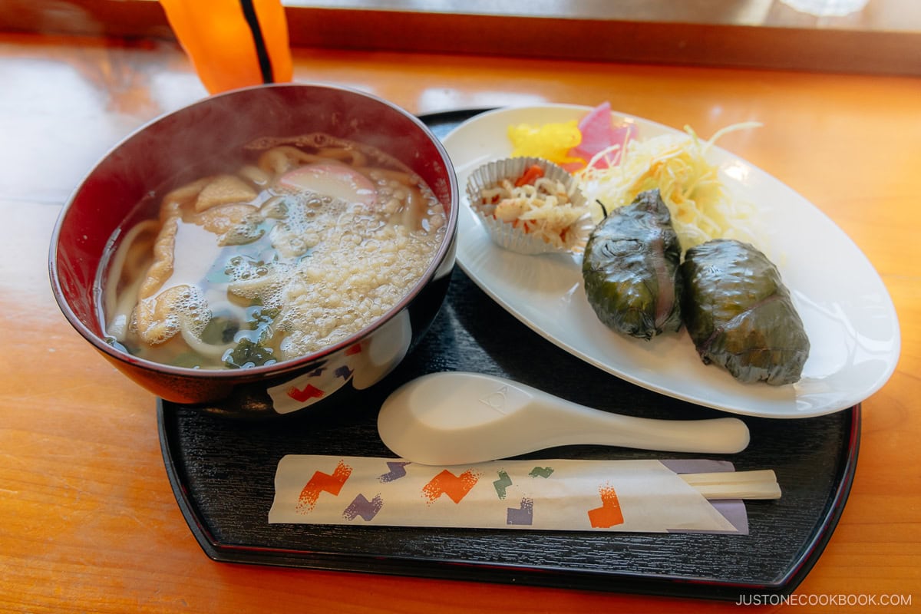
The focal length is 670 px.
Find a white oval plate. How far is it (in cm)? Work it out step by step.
Pixel: (671, 359)
Endpoints: (461, 216), (896, 355)
Size in pixels = sqrt((896 - 461)^2 + (355 - 216)^2) = 457 px
True size: about 25.7 cm
Depth = focal length * true size / size in pixels = 670 * 25.7 / 457 = 37.7 cm
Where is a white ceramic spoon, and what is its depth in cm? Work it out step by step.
Pixel: (524, 421)
Endpoints: (377, 416), (747, 435)
Size in pixels = sqrt((747 - 377)^2 + (435 - 416)^2) = 370 px
True size: about 17.6 cm
Depth = focal length * true size / size in pixels = 670 * 17.6 / 370 = 31.9 cm
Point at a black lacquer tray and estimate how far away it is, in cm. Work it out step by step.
Pixel: (534, 559)
Endpoints: (164, 453), (843, 498)
Size in pixels = sqrt((843 - 164)^2 + (498 - 453)^2) = 680 px
True size: about 30.9 cm
Depth = focal length * true size / size in pixels = 670 * 30.9 / 680 = 30.4 cm
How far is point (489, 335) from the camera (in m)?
0.370
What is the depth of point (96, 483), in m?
0.319
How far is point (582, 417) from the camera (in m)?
0.322
